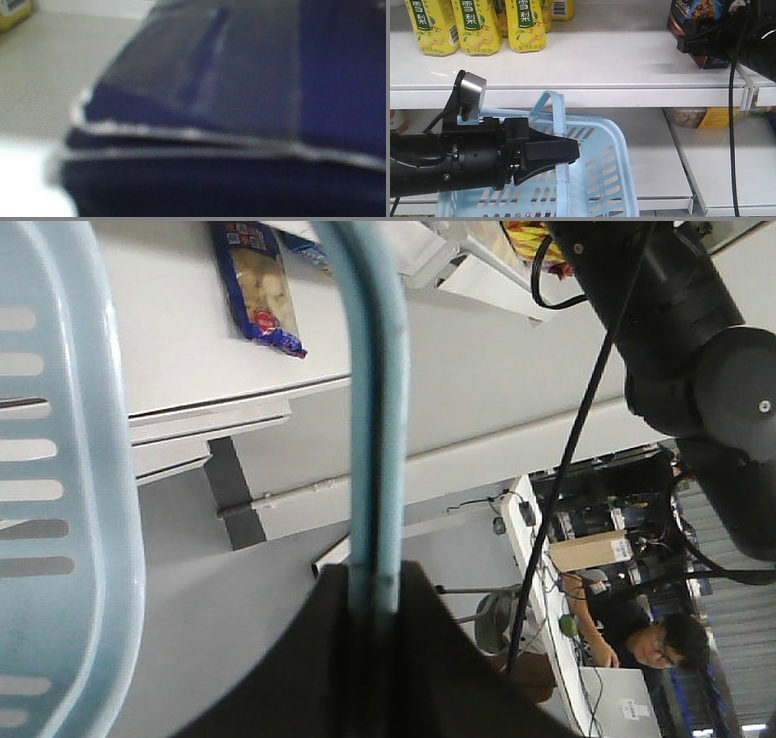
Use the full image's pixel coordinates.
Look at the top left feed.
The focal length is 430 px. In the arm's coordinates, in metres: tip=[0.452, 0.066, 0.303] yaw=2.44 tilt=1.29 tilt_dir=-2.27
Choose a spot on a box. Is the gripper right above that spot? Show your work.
Box: at (286, 106)
Going straight down, the gripper lands at: (243, 209)
Gap right in the image ≈ 0.003 m
Gap up in the image ≈ -0.035 m (measured in the arm's xy plane; from this camera angle, the point appears above the landing spot)
Image right, in the arm's axes = (cos(yaw), sin(yaw)) = (cos(2.44), sin(2.44)) = (-0.764, 0.645)
Image up, in the arm's axes = (-sin(yaw), cos(yaw)) = (-0.645, -0.764)
Move = gap right * image right + gap up * image up = 0.003 * (-0.764, 0.645) + (-0.035) * (-0.645, -0.764) = (0.020, 0.029) m
Target = tip + move = (0.452, 0.066) + (0.020, 0.029) = (0.472, 0.095) m
Length of the move = sqrt(0.020^2 + 0.029^2) = 0.035 m
Lined up (within 0.02 m)? 0.035 >= 0.02, so no
